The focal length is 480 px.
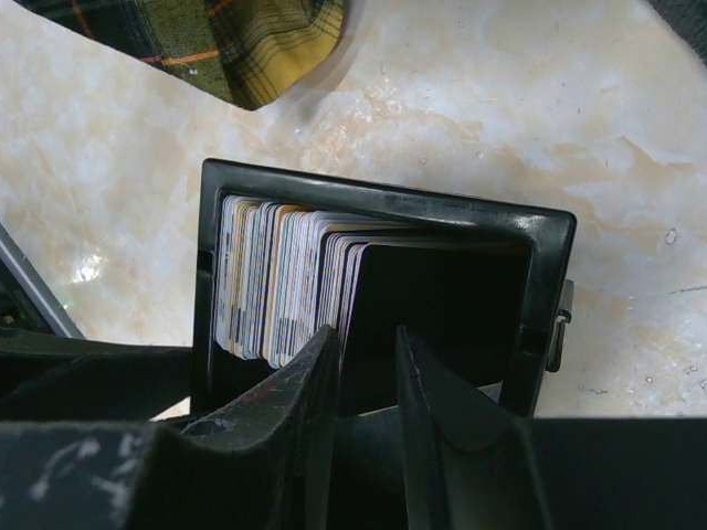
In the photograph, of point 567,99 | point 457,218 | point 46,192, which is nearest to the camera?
point 457,218

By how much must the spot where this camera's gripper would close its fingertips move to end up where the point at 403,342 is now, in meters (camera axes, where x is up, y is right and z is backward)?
(0.000, 0.008, 0.020)

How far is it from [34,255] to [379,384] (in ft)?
0.972

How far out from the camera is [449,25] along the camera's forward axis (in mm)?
196

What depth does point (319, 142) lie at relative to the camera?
23.0cm

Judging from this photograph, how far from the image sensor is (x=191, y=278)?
0.914ft

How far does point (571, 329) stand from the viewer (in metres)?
0.193

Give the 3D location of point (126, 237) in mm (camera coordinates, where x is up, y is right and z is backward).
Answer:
(16, -137, -296)

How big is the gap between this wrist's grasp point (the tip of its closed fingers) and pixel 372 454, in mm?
118

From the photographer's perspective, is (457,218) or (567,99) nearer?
(457,218)

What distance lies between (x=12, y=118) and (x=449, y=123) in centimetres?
29.2

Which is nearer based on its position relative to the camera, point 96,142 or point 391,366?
point 391,366

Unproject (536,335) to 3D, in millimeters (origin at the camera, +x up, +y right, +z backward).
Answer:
(-19, 49, -125)

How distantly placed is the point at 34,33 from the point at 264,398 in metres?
0.324

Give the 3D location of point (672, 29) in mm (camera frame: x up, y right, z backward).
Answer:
(84, 114, -162)

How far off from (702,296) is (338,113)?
16.9 cm

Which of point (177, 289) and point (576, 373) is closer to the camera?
point (576, 373)

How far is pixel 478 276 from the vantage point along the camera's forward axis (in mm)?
141

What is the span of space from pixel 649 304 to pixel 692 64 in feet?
0.291

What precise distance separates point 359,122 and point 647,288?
14.1 centimetres

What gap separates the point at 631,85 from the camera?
0.170 m

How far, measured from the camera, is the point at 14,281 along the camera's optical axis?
34.7cm

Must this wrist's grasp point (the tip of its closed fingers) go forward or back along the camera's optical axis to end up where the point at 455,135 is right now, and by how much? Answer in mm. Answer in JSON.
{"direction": "forward", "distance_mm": 53}

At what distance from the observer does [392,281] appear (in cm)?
14.1

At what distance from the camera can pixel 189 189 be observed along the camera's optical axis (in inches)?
10.59

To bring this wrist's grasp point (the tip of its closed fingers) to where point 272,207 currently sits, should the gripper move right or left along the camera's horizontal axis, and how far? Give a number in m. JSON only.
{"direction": "left", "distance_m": 0.031}

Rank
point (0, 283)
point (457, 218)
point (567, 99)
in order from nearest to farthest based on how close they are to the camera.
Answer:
point (457, 218) → point (567, 99) → point (0, 283)
